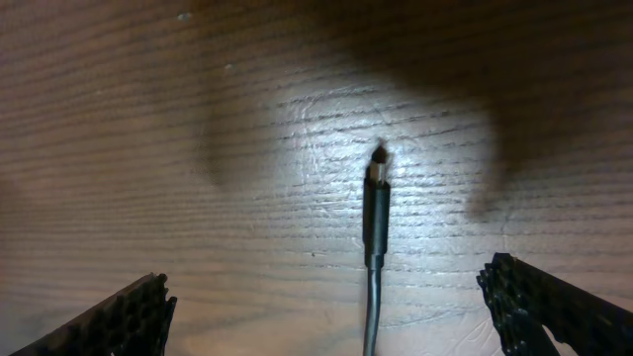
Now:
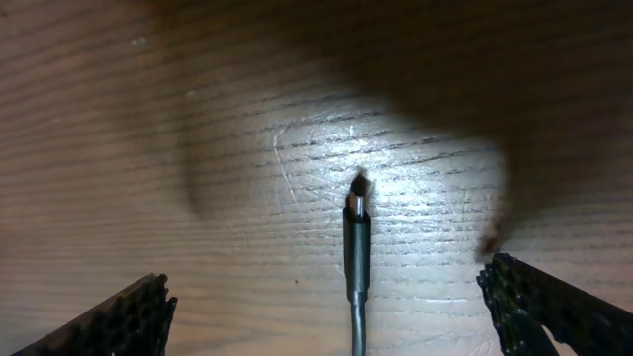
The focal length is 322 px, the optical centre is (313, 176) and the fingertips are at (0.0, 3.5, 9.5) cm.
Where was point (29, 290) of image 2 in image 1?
[51, 267]
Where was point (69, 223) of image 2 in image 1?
[98, 197]
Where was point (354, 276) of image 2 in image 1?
[373, 239]
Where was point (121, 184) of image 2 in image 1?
[151, 156]
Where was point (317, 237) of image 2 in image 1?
[337, 209]
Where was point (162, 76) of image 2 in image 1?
[203, 50]
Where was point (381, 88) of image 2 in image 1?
[404, 64]
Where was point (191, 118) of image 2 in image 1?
[226, 90]
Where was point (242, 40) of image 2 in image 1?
[281, 16]
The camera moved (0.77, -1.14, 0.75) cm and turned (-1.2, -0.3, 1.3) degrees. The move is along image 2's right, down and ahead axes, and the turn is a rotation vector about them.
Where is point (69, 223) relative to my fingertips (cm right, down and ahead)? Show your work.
Same point in image 1: (98, 197)
Lens distortion: small
Corrected for the turn = (98, 197) rotated by (1.2, 0.3, -1.3) degrees = (101, 195)
Shift in x = 101 - 69 = 32 px
Pixels from centre = 101 - 313 = -212 px
Depth = (focal length × move right - pixels from centre × move ahead) / shift = (322 × 0.77 - (-212) × 0.75) / 32 = (247.94 - (-159)) / 32 = 406.94 / 32 = 12.7 cm
Right of the camera = (x - centre x) × depth / focal length = (69 - 313) × 12.7 / 322 = -9.6 cm
Down from the camera = (y - centre y) × depth / focal length = (223 - 176) × 12.7 / 322 = 1.9 cm
From the fingertips = (right, down, depth) - fingertips = (-9.6, 1.9, 12.7) - (0.0, 3.5, 9.5) = (-9.6, -1.6, 3.2) cm
If I closed now, would that point be between the fingertips? no
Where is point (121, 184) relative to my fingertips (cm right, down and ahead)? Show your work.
Same point in image 1: (151, 156)
Lens distortion: small
Corrected for the turn = (151, 156) rotated by (1.2, 0.3, -1.3) degrees = (152, 153)
Shift in x = 152 - 121 = 31 px
Pixels from centre = 152 - 313 = -161 px
Depth = (focal length × move right - pixels from centre × move ahead) / shift = (322 × 0.77 - (-161) × 0.75) / 31 = (247.94 - (-120.75)) / 31 = 368.69 / 31 = 11.9 cm
Right of the camera = (x - centre x) × depth / focal length = (121 - 313) × 11.9 / 322 = -7.1 cm
Down from the camera = (y - centre y) × depth / focal length = (184 - 176) × 11.9 / 322 = 0.3 cm
From the fingertips = (right, down, depth) - fingertips = (-7.1, 0.3, 11.9) - (0.0, 3.5, 9.5) = (-7.1, -3.2, 2.4) cm
If I closed now, would that point be between the fingertips? no
